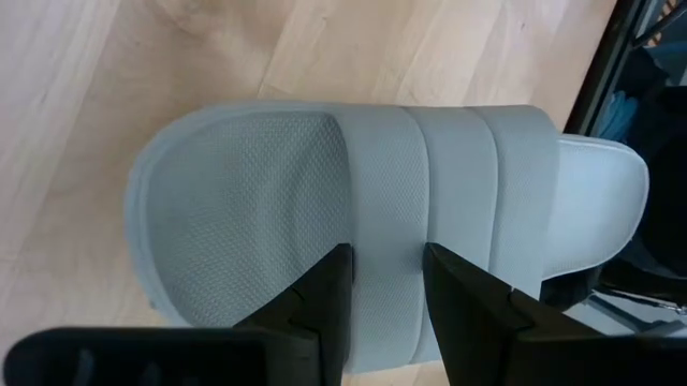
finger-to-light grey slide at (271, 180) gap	4.1 centimeters
